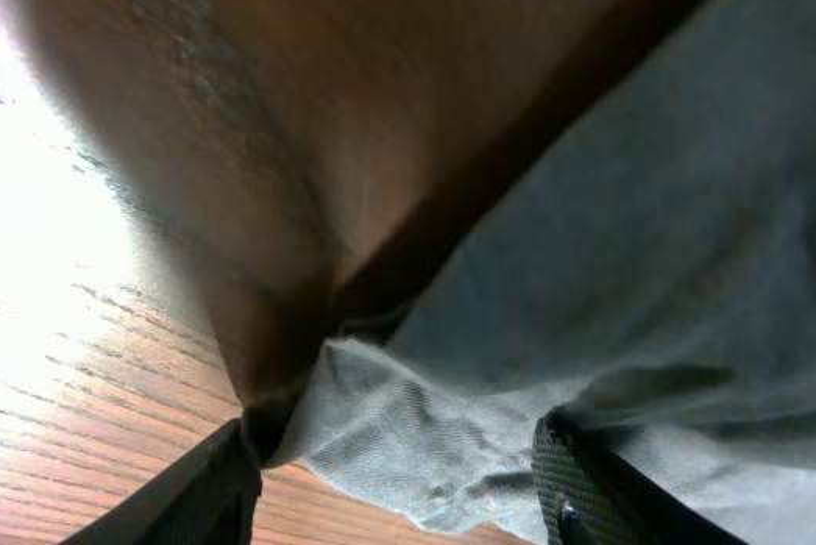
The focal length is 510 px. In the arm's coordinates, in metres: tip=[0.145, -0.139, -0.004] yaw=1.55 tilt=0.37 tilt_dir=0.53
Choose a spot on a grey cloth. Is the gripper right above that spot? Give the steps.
Grey cloth: pixel (663, 294)
Where the gripper would land: (391, 432)
Offset right in the image ≈ 0.043 m
Offset up in the image ≈ 0.032 m
Image right, in the arm's axes = (cos(yaw), sin(yaw)) = (cos(1.55), sin(1.55)) = (0.021, 1.000)
Image up, in the arm's axes = (-sin(yaw), cos(yaw)) = (-1.000, 0.021)
Move = offset right · image right + offset up · image up = 0.043 · (0.021, 1.000) + 0.032 · (-1.000, 0.021) = (-0.031, 0.044) m
Target = tip + move = (0.145, -0.139) + (-0.031, 0.044) = (0.114, -0.095) m
Distance to move = √((-0.031)² + 0.044²) = 0.054 m
Lined up (within 0.02 m)? 0.054 ≥ 0.02, so no
